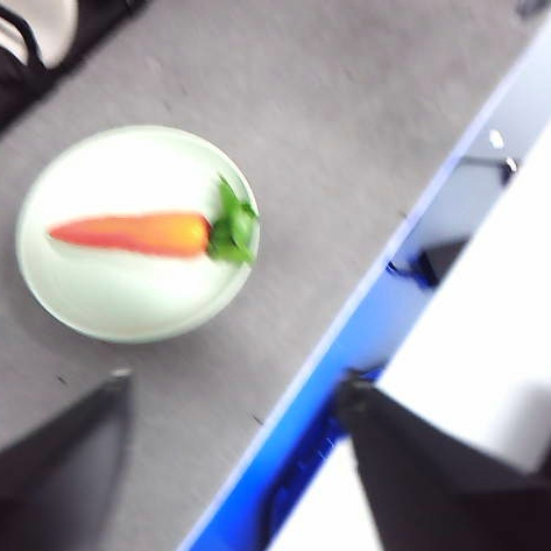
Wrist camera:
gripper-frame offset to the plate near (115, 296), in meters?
The hand-frame displacement from the fingertips to the plate near (115, 296) is 0.102 m to the left, 0.098 m down and 0.300 m forward.

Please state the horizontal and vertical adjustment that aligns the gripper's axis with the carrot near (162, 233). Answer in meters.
Shift 0.062 m to the left and 0.045 m down.

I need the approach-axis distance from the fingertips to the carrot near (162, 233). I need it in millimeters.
I'd say 309 mm.

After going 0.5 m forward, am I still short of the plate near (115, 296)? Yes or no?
no

